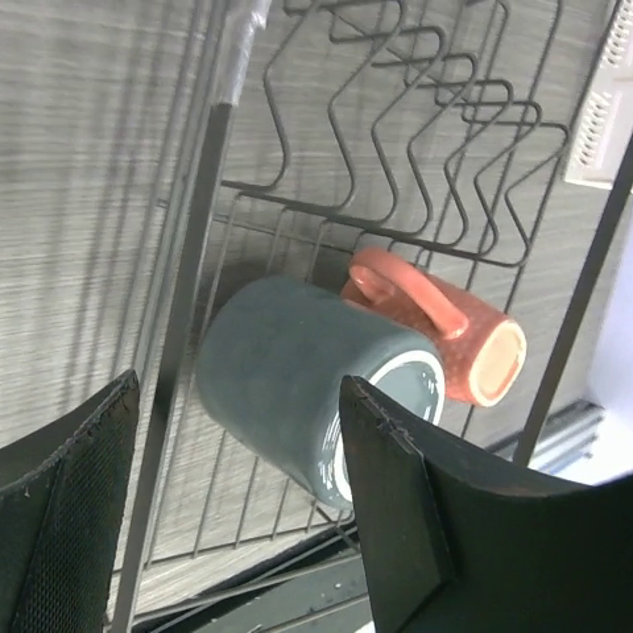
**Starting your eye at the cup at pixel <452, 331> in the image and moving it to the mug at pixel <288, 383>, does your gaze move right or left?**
left

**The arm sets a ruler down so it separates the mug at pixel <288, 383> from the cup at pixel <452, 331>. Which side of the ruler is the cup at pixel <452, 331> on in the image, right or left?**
right

